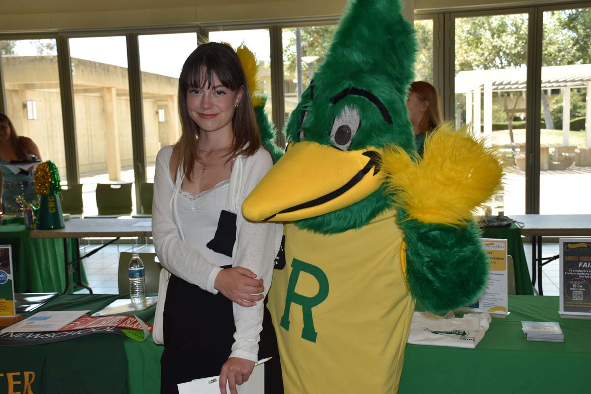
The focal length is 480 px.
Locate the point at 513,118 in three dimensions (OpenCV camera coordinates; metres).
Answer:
(2.67, -0.95, 5.87)

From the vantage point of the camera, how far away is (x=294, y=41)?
6133 mm

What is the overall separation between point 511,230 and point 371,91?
2.61 metres

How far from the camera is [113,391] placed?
1587 millimetres

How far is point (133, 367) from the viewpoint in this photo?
1.60 m

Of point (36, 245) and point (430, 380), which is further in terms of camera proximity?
point (36, 245)

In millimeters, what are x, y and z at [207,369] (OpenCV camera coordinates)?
(-219, 429, 1195)

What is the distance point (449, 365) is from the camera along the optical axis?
1446 mm

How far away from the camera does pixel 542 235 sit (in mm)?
3242

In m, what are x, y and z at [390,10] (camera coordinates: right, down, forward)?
(0.20, -0.39, 1.01)

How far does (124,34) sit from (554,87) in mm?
5429

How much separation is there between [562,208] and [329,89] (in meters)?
5.90

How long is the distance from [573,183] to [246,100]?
5.82 m

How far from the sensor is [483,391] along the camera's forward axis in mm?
1444

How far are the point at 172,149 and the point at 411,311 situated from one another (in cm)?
77

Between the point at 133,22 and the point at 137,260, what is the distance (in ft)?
15.9

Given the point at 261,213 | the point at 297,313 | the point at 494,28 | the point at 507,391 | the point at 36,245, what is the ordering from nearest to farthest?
the point at 261,213, the point at 297,313, the point at 507,391, the point at 36,245, the point at 494,28

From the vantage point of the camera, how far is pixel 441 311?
1.01 metres

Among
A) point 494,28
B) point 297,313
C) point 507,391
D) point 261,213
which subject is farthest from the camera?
point 494,28

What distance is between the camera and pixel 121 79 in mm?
6500

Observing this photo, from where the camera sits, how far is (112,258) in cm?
589

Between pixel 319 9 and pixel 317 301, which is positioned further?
pixel 319 9

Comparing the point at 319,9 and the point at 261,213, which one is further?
the point at 319,9
